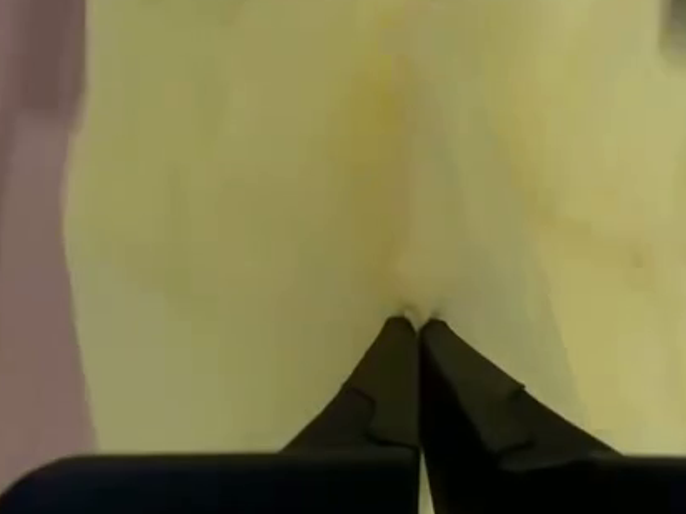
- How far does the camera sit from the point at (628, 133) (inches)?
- 8.1 inches
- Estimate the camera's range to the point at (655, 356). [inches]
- 8.4 inches
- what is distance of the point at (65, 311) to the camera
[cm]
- 17.5 centimeters
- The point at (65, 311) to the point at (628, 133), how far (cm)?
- 21.3 centimeters
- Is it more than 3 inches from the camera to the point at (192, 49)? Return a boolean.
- true
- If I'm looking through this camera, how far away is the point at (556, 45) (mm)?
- 198 millimeters
